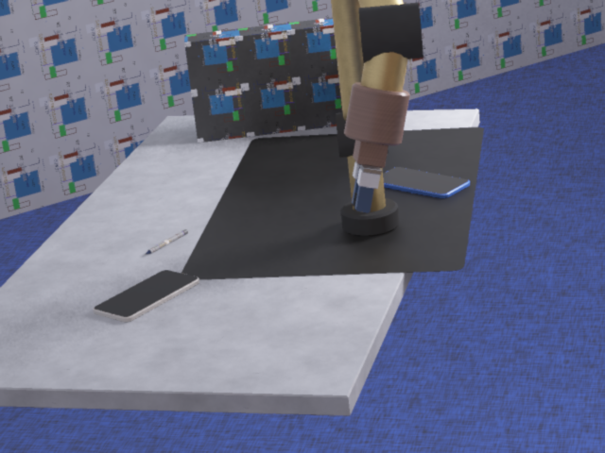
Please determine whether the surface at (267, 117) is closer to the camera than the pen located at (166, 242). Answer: nope
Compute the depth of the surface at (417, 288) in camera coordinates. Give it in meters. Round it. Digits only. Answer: 4.6
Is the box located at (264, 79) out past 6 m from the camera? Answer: nope
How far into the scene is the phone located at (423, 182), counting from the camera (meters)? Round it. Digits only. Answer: 2.8
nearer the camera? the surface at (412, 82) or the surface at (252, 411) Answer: surface at (252, 411)
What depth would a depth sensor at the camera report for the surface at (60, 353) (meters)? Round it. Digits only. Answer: 2.3
